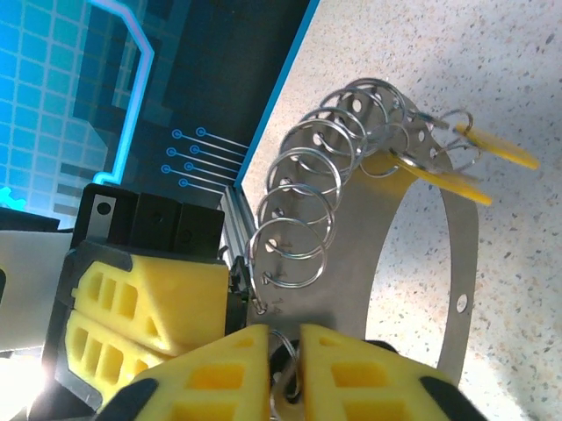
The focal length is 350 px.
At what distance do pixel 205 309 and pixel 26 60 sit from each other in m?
0.599

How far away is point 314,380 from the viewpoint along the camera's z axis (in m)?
0.064

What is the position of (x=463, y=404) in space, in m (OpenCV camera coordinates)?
(0.030, 0.031, 0.056)

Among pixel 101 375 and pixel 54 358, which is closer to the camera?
pixel 101 375

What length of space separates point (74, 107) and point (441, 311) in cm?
60.8

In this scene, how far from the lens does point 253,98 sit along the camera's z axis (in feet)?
2.067

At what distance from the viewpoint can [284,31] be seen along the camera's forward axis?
1.917 feet

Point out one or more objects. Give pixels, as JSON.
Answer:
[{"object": "keyring", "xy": [459, 263]}]

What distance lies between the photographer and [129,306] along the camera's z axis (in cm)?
11.0

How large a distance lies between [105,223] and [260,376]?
0.418ft

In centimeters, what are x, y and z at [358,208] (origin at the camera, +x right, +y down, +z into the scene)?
(2.5, -0.2, 11.0)

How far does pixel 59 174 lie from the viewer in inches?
23.97

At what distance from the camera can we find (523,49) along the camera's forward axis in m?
0.205

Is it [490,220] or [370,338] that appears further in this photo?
[370,338]

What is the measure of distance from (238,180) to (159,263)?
59.2cm

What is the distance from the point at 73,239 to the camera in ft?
0.523

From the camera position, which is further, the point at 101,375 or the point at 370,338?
the point at 370,338

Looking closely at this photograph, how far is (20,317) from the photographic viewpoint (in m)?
0.145
